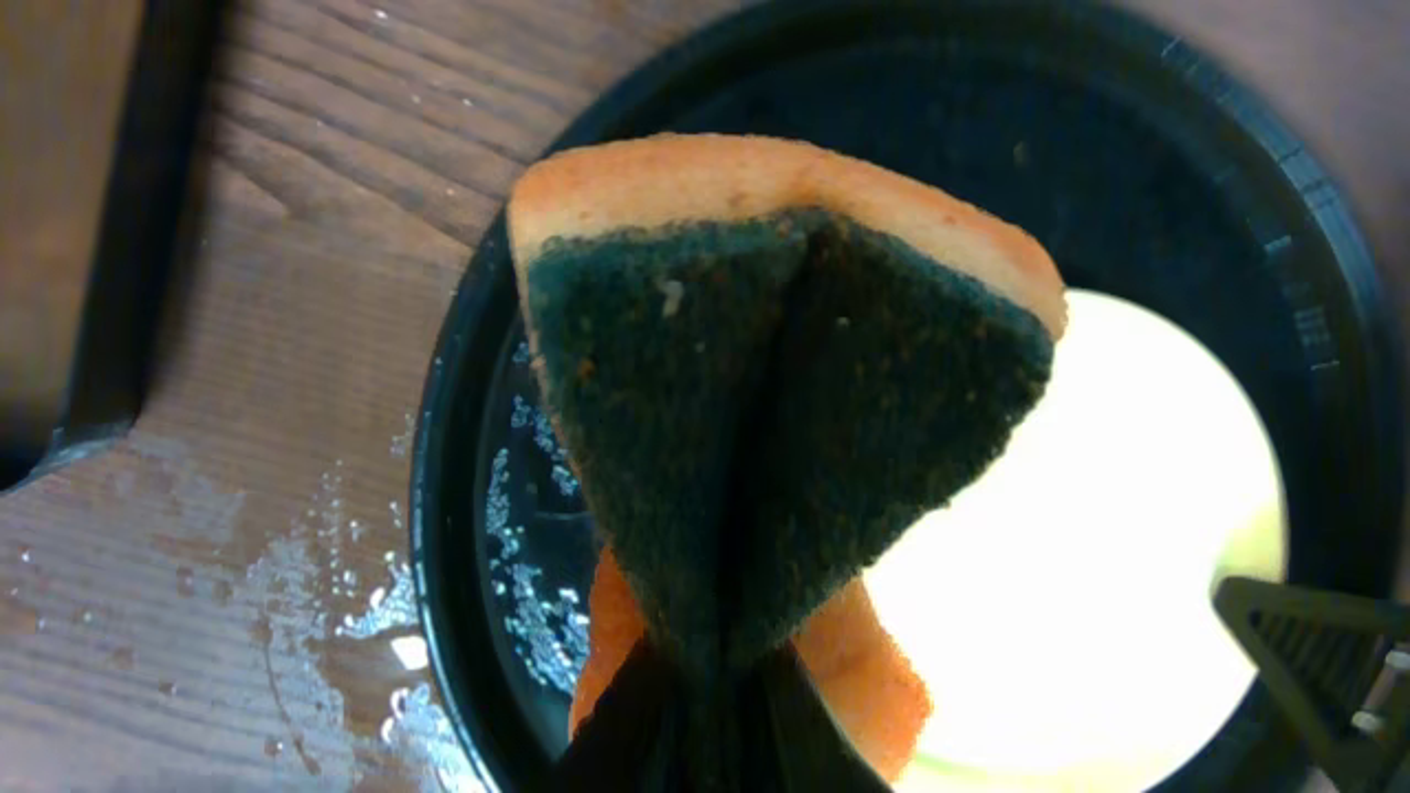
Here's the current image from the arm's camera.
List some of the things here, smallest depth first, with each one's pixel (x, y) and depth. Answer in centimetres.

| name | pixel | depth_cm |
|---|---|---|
| dark rectangular tray | [144, 192] | 20.3 |
| black round tray | [1146, 172] | 26.3 |

